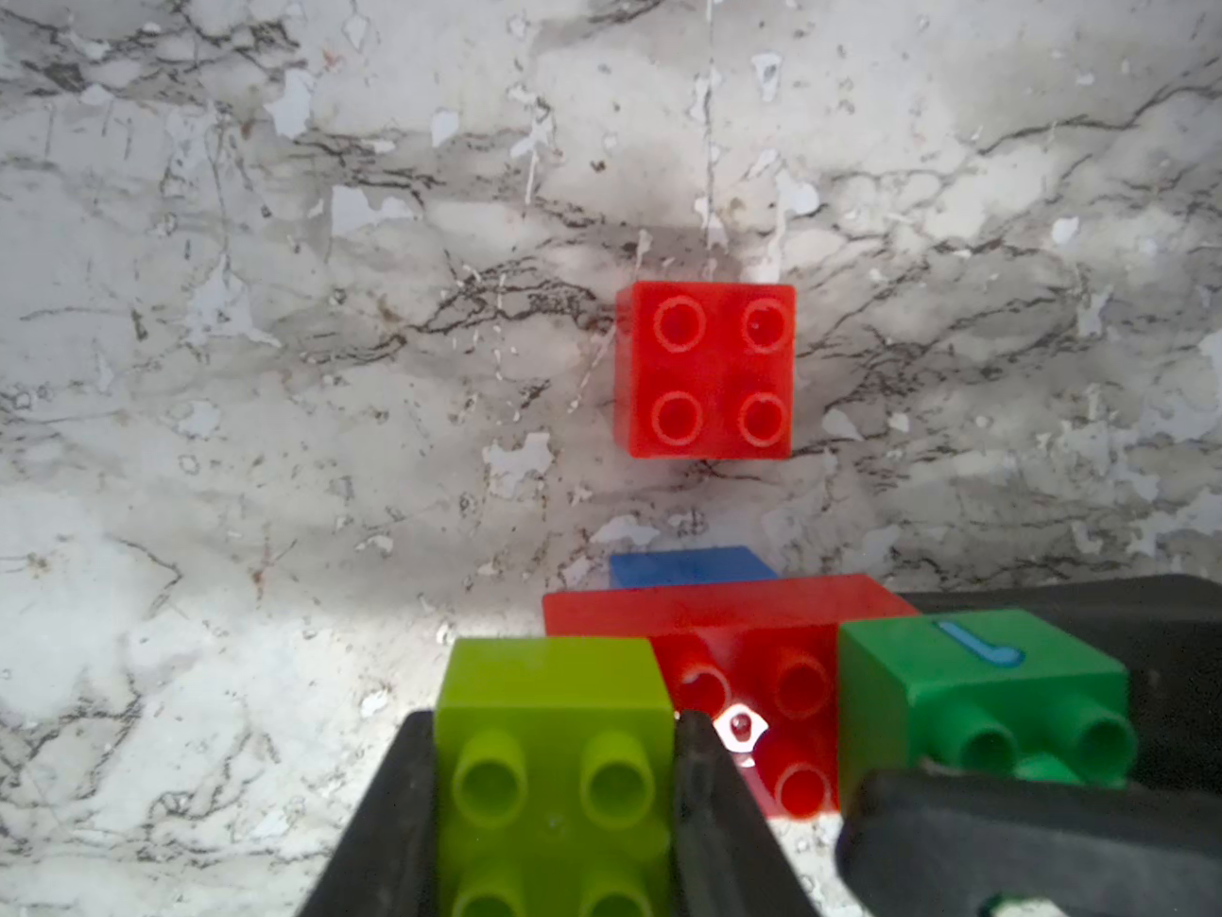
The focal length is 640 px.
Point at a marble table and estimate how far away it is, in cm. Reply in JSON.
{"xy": [121, 293], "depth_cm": 13.0}
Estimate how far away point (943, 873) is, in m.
0.070
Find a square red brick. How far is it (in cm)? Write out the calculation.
Location: (707, 369)
Endpoints: (704, 458), (707, 283)
Size in the image = √((707 - 704)² + (458 - 283)²) = 175 px
True size ≈ 3.0 cm
Distance from the camera = focal length · true size / size in the image = 640 · 3.0 / 175 = 11.0 cm
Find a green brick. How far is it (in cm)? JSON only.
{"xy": [981, 704], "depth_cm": 8.1}
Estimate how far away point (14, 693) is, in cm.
13.4
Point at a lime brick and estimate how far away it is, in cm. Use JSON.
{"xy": [551, 780], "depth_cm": 7.8}
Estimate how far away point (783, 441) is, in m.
0.120
